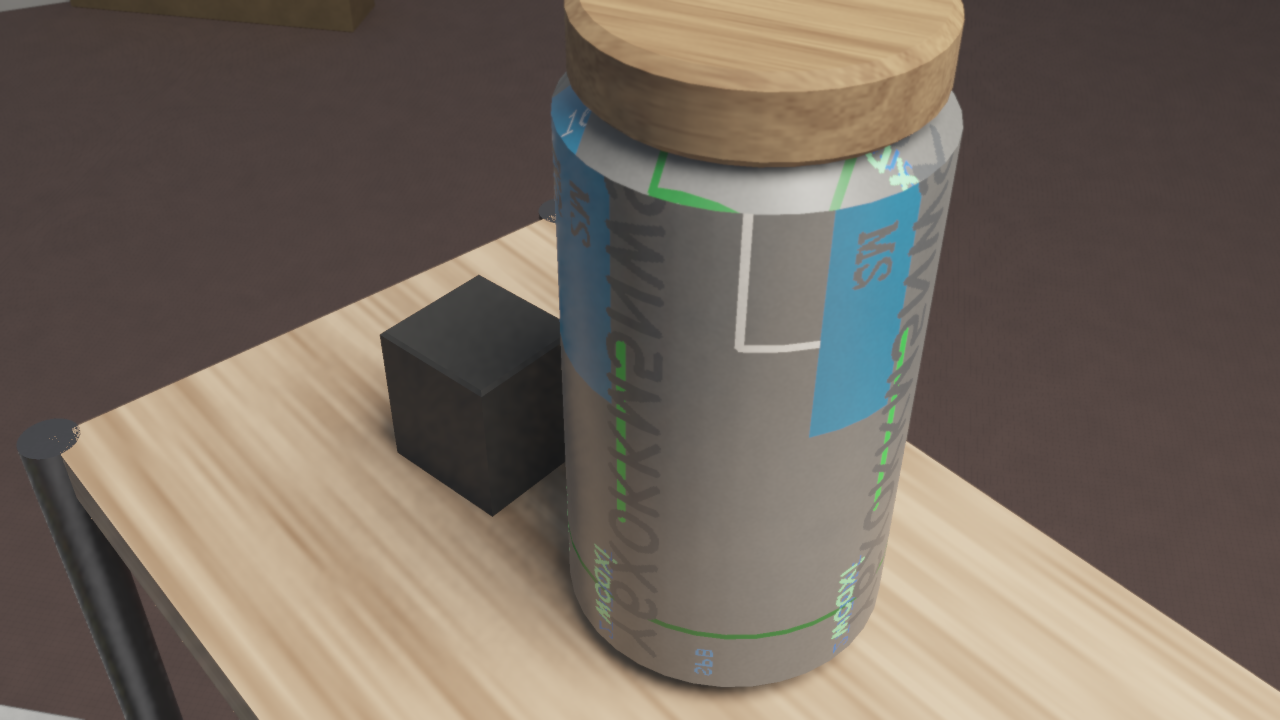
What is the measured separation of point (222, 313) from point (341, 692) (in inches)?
83.93

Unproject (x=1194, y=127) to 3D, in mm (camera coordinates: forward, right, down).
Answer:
(2814, 1191, -499)

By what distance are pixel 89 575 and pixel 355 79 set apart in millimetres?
2758

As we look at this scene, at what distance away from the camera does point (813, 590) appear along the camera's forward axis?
243 mm

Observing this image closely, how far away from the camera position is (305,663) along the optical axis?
0.268 meters

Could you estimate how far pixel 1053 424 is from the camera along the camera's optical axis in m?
2.069

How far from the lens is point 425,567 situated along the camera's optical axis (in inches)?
11.34

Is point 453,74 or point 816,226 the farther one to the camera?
point 453,74

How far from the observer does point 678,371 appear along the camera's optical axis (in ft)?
0.686

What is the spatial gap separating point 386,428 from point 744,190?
0.161 meters

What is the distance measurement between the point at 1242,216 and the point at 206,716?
206.6 cm

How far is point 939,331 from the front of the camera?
225.4 cm

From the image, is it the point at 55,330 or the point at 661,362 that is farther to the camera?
the point at 55,330

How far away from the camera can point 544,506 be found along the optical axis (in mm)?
303

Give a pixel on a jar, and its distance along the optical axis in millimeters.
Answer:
(744,313), 199 millimeters

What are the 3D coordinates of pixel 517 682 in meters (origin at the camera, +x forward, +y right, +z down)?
(0.264, -0.025, 0.065)

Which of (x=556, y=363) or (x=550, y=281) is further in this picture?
(x=550, y=281)

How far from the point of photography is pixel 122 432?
0.321 metres
